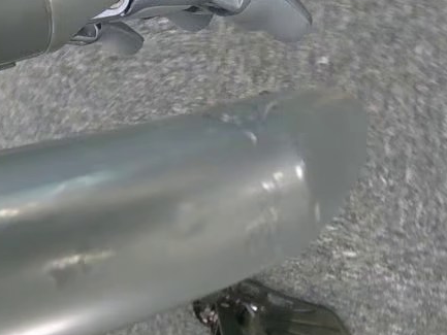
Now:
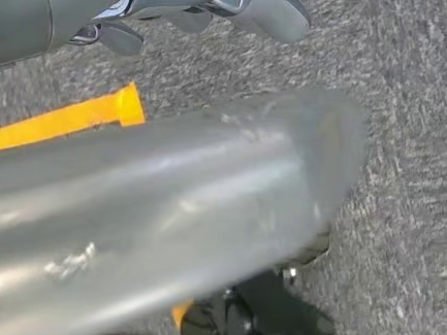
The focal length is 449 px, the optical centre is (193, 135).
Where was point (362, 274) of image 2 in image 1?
out of view
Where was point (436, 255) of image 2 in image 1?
out of view
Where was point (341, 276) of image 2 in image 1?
out of view
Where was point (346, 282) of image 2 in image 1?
out of view
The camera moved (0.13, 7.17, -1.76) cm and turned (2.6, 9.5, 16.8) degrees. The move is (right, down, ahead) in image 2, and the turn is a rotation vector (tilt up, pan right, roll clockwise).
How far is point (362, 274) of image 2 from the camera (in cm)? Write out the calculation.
In image 1: out of view, so can't triangulate
Depth by eye ≈ 35.6 cm
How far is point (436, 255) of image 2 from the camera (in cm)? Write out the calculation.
In image 1: out of view, so can't triangulate
Depth by eye ≈ 33.6 cm
